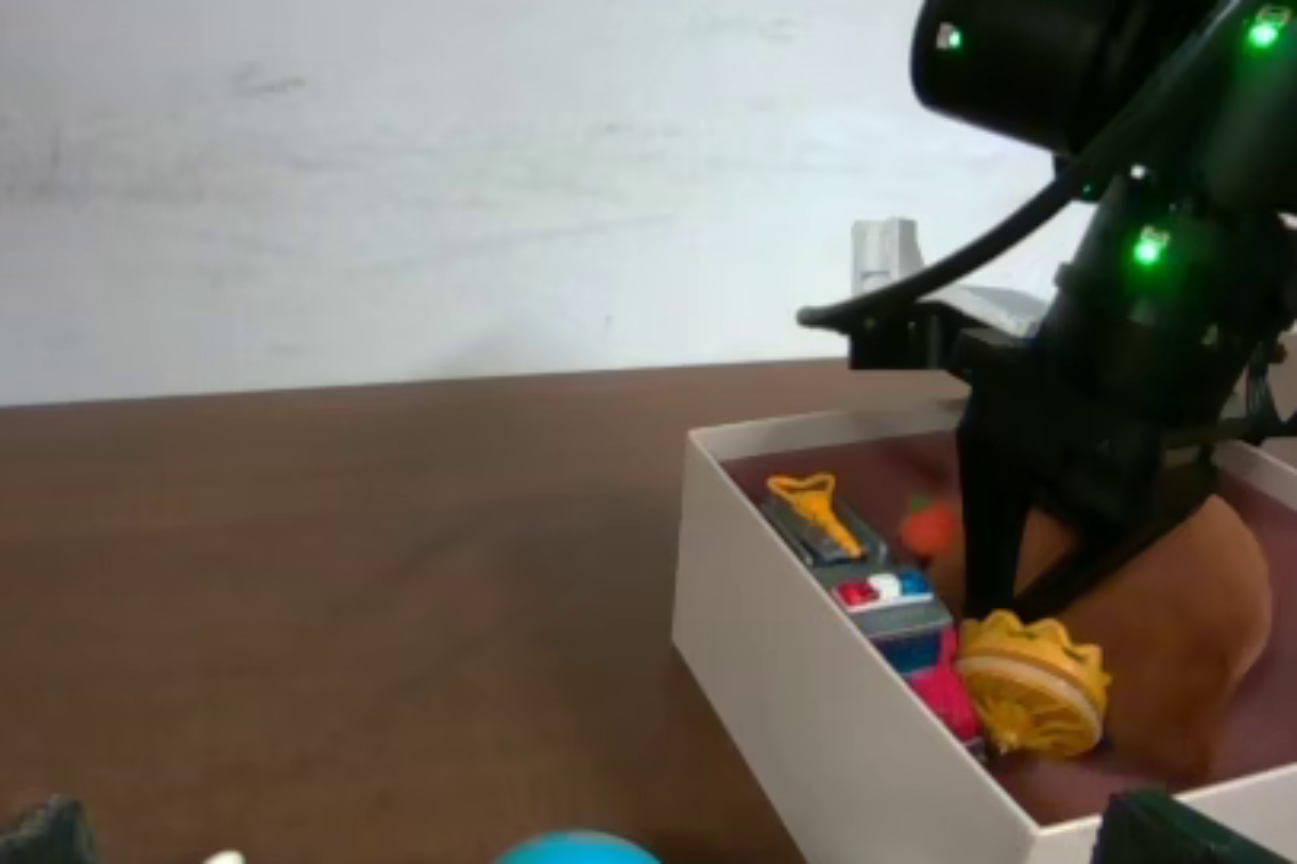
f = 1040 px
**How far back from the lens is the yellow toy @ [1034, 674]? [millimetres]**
about 316 millimetres

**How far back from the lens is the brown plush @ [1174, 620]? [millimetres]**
about 328 millimetres

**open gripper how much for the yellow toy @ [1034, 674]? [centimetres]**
about 4.5 centimetres

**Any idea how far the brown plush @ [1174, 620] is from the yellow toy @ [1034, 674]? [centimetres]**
about 5.4 centimetres

